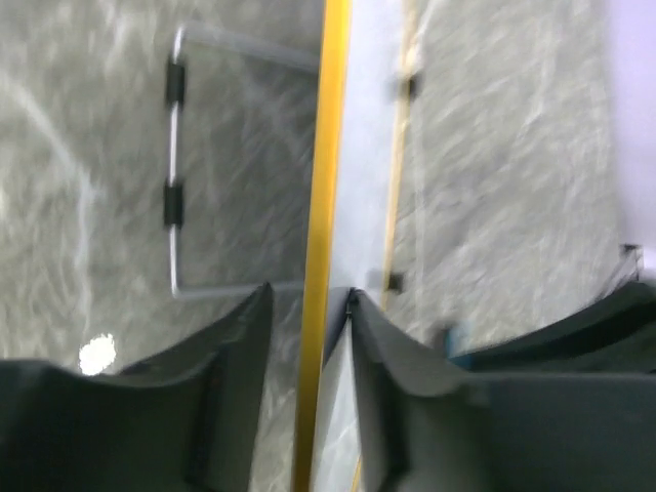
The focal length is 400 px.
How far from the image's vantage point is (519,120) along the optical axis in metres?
0.428

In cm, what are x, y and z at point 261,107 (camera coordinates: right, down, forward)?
(-4.1, -9.0, 25.4)

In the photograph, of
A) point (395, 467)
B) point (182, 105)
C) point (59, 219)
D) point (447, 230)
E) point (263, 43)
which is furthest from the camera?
point (447, 230)

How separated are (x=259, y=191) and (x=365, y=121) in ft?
0.452

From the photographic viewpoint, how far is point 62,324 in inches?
8.08

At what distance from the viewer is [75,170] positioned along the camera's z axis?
0.200m

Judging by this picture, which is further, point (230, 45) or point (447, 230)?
point (447, 230)

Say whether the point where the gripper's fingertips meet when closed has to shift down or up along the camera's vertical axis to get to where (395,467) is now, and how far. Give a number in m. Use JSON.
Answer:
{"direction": "down", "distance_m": 0.018}

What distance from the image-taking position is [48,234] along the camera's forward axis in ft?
0.646

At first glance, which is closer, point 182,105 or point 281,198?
point 182,105

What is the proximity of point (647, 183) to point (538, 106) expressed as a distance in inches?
12.73

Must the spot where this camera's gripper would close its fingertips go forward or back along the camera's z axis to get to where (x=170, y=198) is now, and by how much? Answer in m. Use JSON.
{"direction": "forward", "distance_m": 0.078}

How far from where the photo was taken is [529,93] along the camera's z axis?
433 millimetres

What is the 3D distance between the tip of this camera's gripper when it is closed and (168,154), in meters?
0.133

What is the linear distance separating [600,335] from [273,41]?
25.9cm

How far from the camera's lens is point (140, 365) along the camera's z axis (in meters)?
0.078

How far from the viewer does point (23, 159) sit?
0.615 ft

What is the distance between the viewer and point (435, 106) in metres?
0.347

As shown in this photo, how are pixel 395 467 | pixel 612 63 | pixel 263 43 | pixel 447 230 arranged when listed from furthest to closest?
pixel 612 63
pixel 447 230
pixel 263 43
pixel 395 467

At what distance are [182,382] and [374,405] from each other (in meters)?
0.035

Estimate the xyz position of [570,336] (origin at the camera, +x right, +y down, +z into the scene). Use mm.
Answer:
(138, 50, 224)

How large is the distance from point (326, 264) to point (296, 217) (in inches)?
7.14

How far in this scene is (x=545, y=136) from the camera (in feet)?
1.527

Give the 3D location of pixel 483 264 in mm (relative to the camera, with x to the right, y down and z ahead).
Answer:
(165, 17, 421)

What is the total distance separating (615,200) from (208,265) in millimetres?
641

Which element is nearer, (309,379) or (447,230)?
(309,379)

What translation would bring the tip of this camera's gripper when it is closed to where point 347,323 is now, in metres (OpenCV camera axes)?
(0.014, 0.010, 0.001)
